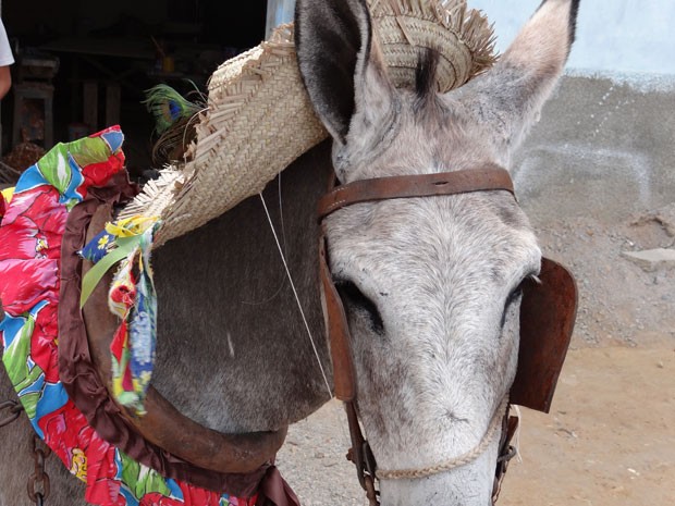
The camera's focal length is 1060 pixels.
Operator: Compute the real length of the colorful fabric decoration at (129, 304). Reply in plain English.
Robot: End to end, the colorful fabric decoration at (129, 304) spans about 0.22 metres.
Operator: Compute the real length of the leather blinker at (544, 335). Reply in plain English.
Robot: End to end, the leather blinker at (544, 335) spans about 0.17 metres.
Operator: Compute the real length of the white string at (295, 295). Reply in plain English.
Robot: End to end, the white string at (295, 295) spans about 0.26 metres.
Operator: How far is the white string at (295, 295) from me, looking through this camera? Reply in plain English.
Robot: The camera is separated from the white string at (295, 295) by 1.28 metres.
